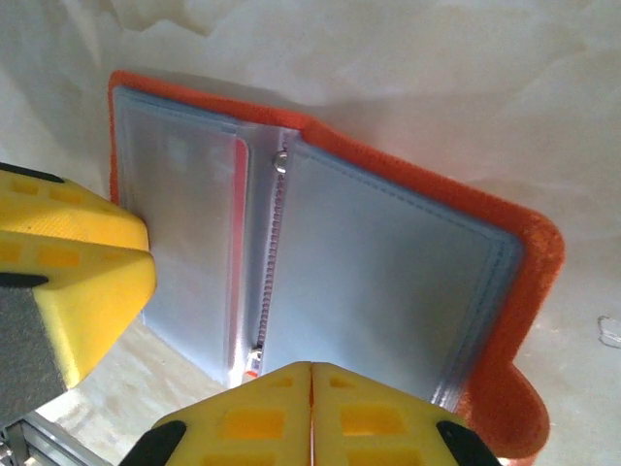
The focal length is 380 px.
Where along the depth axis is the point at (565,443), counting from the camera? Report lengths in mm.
107
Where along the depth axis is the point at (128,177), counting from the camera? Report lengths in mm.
137
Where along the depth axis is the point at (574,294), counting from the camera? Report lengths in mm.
92
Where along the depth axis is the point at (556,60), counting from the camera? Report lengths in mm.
78
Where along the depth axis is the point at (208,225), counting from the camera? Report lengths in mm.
122
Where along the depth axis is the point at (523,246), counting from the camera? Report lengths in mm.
76
